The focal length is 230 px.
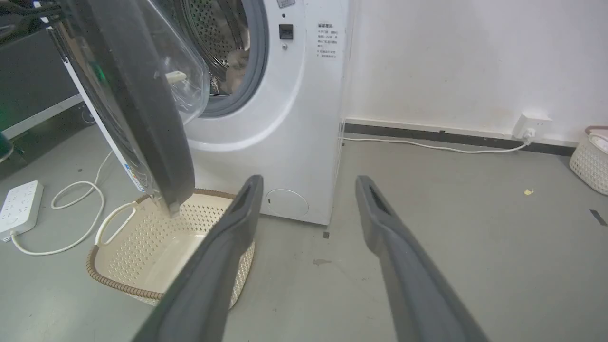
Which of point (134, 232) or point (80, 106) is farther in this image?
point (80, 106)

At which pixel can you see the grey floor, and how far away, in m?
(451,237), 0.621 m

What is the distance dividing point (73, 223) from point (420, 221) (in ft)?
3.40

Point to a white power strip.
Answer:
(18, 202)

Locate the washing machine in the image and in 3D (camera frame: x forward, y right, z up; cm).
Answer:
[294,143], at (47.2, -1.7, 5.3)

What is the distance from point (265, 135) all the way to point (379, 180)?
1.580 feet

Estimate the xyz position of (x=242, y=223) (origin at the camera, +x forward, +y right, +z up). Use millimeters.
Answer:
(82, -21, -19)

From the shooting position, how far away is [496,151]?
2.959 feet

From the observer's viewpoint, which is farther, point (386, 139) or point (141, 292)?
point (386, 139)

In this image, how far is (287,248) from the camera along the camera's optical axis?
60.8 cm

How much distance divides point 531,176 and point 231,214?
1104 millimetres

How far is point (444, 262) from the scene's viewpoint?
0.57m

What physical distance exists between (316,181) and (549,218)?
2.378ft

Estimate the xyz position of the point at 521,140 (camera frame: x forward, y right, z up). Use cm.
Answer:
(86.7, 85.1, 11.0)

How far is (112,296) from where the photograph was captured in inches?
20.24

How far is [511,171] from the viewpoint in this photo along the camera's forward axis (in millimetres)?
818

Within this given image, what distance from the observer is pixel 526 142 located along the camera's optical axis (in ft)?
2.77

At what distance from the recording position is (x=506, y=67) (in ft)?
2.47

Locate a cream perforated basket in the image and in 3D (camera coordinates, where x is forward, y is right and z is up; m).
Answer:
[156, 246], at (0.586, -0.372, -0.199)

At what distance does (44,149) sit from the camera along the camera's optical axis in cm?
100.5
